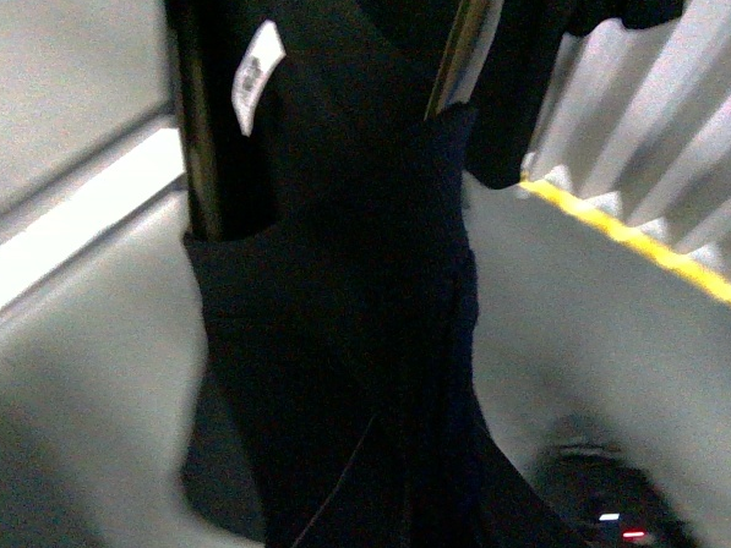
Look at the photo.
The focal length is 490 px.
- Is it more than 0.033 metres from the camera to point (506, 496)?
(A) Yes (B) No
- (A)
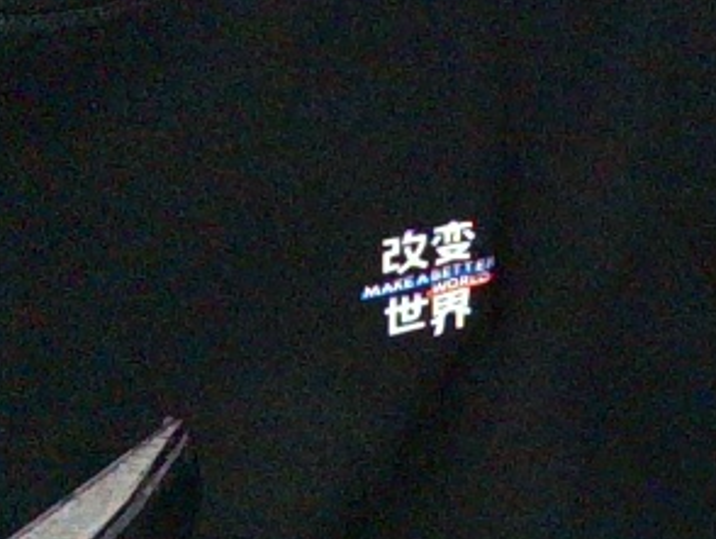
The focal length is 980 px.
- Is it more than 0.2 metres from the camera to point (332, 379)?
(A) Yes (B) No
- (A)
